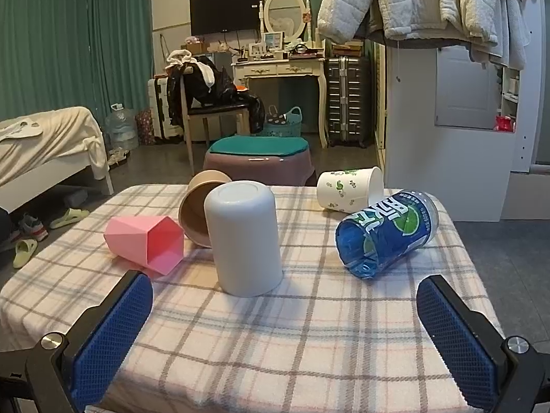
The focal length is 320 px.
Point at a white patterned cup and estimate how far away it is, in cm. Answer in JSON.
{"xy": [342, 190], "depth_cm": 42.5}
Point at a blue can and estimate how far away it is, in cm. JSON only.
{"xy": [396, 226], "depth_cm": 30.6}
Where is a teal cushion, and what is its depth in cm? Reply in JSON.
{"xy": [250, 146], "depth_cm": 97.8}
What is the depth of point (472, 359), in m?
0.06
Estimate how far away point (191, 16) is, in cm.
272.5
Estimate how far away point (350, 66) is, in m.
2.24
